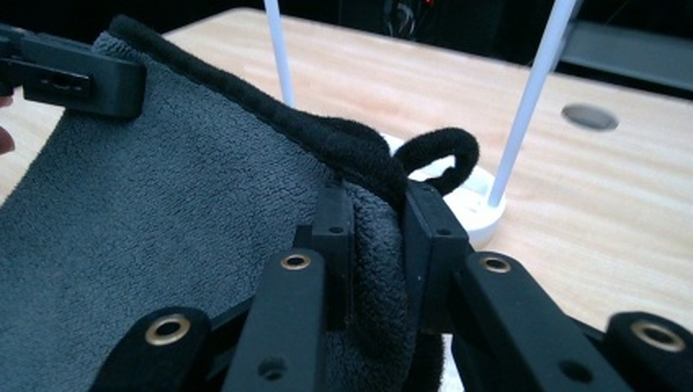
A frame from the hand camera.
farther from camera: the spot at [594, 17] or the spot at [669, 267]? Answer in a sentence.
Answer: Comparing the spot at [594, 17] with the spot at [669, 267], the object at greater depth is the spot at [594, 17].
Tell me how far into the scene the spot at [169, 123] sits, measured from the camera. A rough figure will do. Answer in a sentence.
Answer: The depth at the spot at [169, 123] is 14 cm.
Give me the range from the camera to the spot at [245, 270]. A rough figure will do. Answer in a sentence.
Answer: The spot at [245, 270] lies at roughly 11 cm from the camera.
